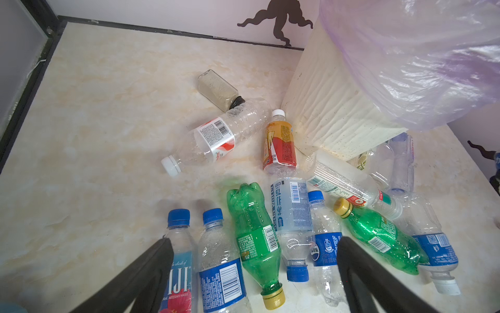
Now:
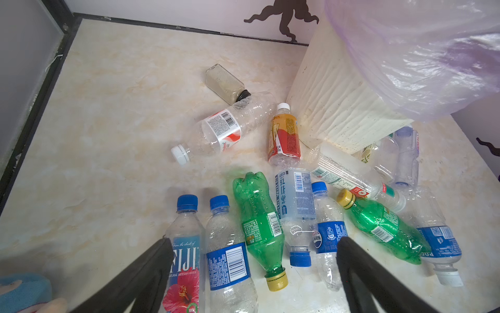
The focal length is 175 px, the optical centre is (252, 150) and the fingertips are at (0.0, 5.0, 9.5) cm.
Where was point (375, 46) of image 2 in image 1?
[372, 55]
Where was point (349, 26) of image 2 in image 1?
[345, 35]
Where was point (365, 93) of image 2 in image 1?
[362, 102]
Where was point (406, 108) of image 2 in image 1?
[404, 119]
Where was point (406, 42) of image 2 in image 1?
[404, 52]
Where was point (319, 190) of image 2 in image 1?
[315, 200]
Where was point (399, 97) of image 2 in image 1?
[397, 108]
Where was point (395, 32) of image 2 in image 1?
[393, 42]
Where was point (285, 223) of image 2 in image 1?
[281, 236]
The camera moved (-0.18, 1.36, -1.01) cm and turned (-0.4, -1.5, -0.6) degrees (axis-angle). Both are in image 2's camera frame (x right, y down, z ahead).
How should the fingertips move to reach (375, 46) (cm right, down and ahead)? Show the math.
Same point in image 1: (372, 55)
Lens distortion: small
Corrected for the turn = (372, 55) rotated by (0.4, 1.5, 0.6) degrees = (380, 53)
Shift in y = 53 - 46 = 7 px, too small to triangulate
Estimated depth ≈ 19.7 cm
Right of the camera ≈ 14.0 cm
Down from the camera ≈ -11.0 cm
From the fingertips = (right, down, depth) - fingertips = (14.0, -11.0, 19.7) - (0.0, 5.0, 9.5) = (14.0, -16.0, 10.2) cm
Between the fingers? no
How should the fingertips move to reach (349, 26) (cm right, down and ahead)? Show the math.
Same point in image 1: (345, 35)
Lens distortion: small
Corrected for the turn = (345, 35) rotated by (0.4, 1.5, 0.6) degrees = (353, 33)
Shift in y = 33 - 26 = 7 px, too small to triangulate
Estimated depth ≈ 21.8 cm
Right of the camera ≈ 12.2 cm
Down from the camera ≈ -14.5 cm
From the fingertips = (right, down, depth) - fingertips = (12.2, -14.5, 21.8) - (0.0, 5.0, 9.5) = (12.2, -19.5, 12.3) cm
Between the fingers? no
